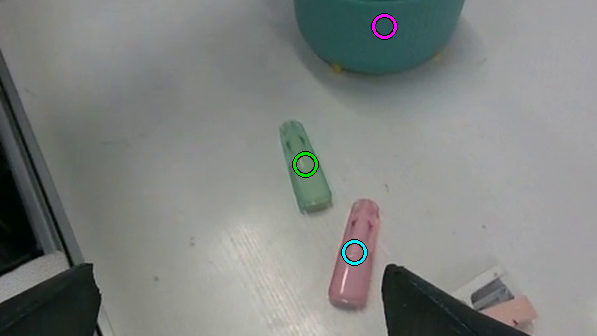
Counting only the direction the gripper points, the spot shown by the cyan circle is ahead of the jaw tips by 5 inches.
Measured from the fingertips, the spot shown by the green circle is 11 inches away.
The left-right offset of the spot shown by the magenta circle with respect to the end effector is 4 inches right.
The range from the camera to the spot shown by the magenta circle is 15 inches.
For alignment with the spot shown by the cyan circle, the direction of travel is right.
